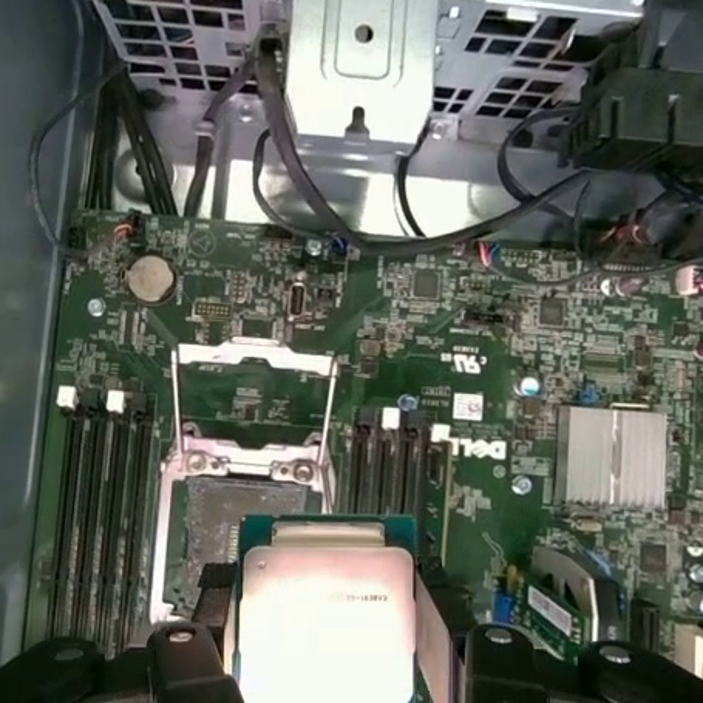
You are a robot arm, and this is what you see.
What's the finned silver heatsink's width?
1.8 inches.

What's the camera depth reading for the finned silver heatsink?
10.3 inches.

